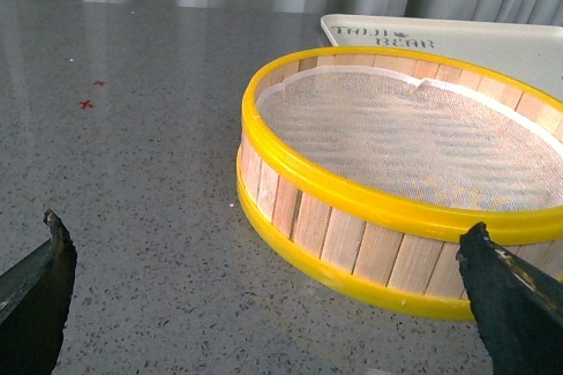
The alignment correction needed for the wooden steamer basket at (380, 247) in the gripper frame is 67 millimetres right and 80 millimetres down.
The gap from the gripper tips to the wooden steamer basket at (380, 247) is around 138 millimetres.
